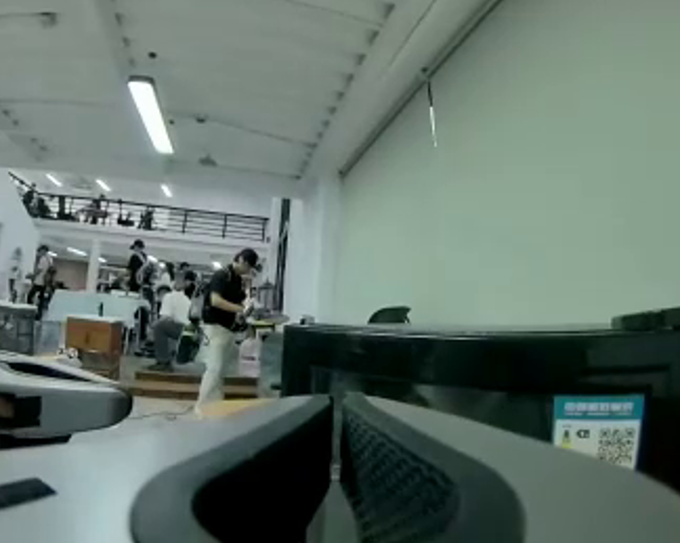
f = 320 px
Is the surface at (x=605, y=116) further away from the camera than the surface at (x=536, y=124)? Reply YES or NO.
=> NO.
Can you tell how far the surface at (x=456, y=145) is from the camera?
=> Somewhere near 151 centimeters.
Range to the surface at (x=236, y=89)?
=> Around 240 centimeters.
From the camera's viewpoint, is the surface at (x=147, y=36) closer in than the surface at (x=87, y=233)? Reply YES or NO.
=> YES.
What's the straight distance from the surface at (x=147, y=36) over to the surface at (x=87, y=233)?
=> Just about 380 centimeters.
